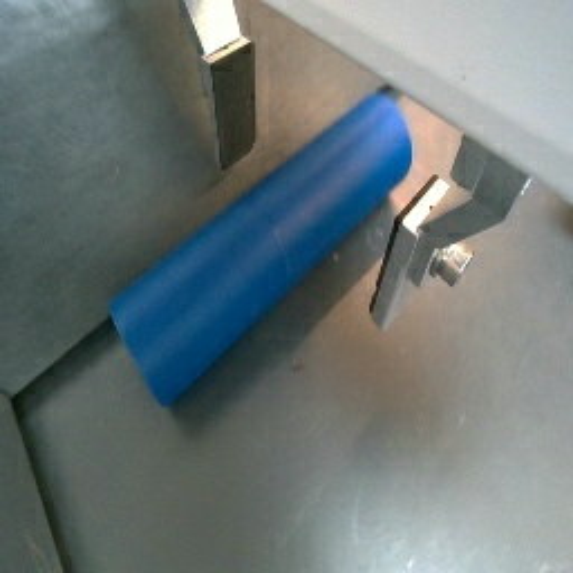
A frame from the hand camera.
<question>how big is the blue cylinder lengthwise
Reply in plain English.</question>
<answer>From one end to the other, the blue cylinder is roughly 15 cm.</answer>
